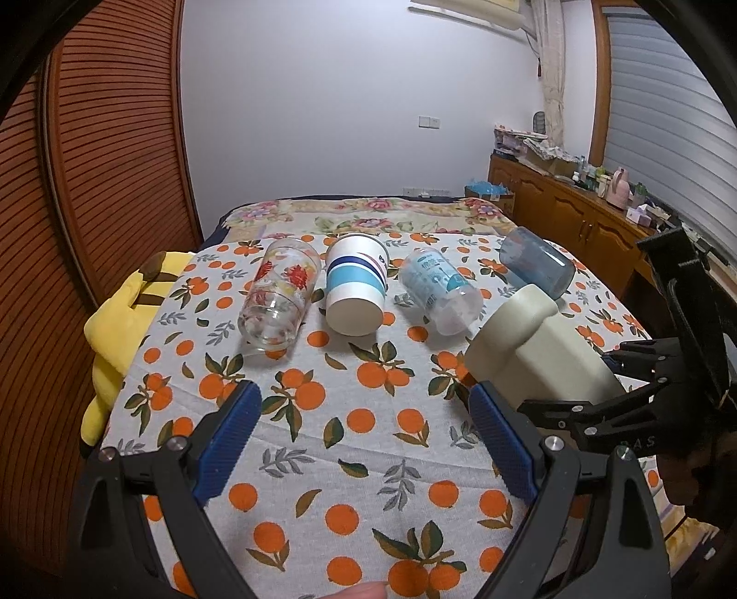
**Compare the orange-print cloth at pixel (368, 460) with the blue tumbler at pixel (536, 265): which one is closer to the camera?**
The orange-print cloth.

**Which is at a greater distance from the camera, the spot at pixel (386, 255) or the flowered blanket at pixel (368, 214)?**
The flowered blanket at pixel (368, 214).

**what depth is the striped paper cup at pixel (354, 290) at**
Approximately 0.240 m.

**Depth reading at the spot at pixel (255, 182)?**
Approximately 1.940 m.

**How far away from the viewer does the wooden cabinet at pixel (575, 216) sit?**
Approximately 1.267 m.

